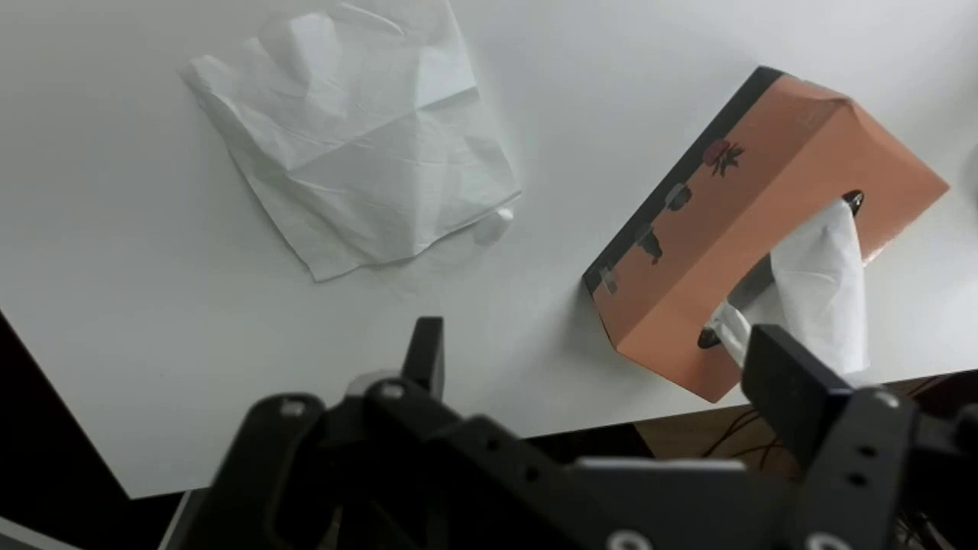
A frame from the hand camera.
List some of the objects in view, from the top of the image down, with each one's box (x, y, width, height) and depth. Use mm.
- white tissue: [181, 0, 339, 281], 444 mm
- white tissue: [710, 199, 159, 175], 386 mm

